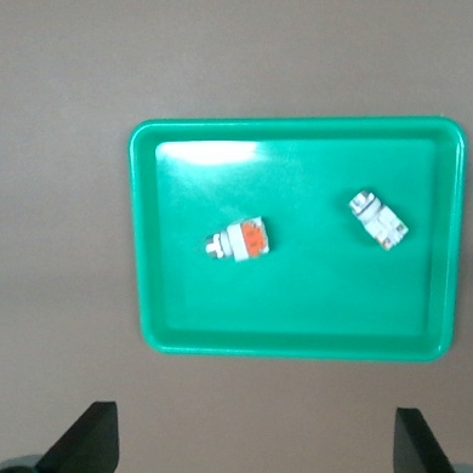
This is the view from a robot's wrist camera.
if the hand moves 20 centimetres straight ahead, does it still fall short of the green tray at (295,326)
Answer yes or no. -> yes
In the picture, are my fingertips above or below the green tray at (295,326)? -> below
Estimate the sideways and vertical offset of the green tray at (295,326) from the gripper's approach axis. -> right: 20 millimetres, then down: 47 millimetres
